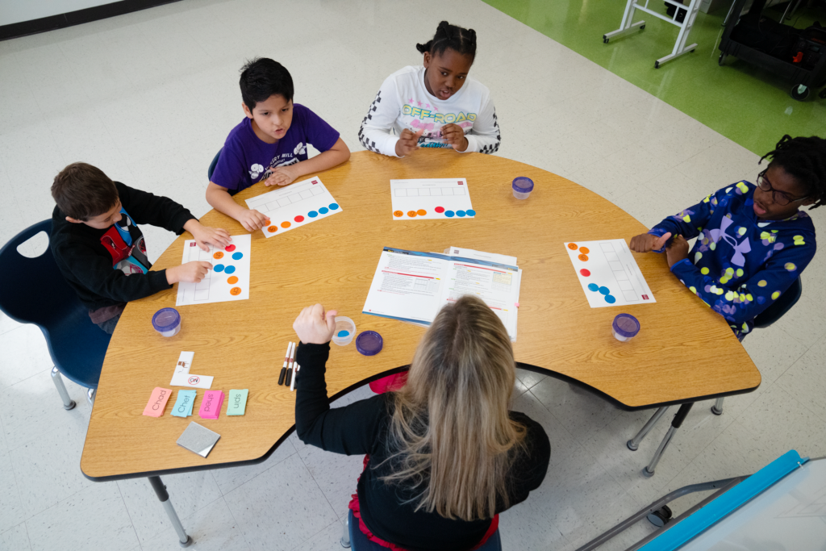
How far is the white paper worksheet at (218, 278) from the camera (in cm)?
154.7
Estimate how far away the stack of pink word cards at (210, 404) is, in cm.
125.8
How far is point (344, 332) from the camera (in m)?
1.43
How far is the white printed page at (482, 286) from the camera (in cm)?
156.5
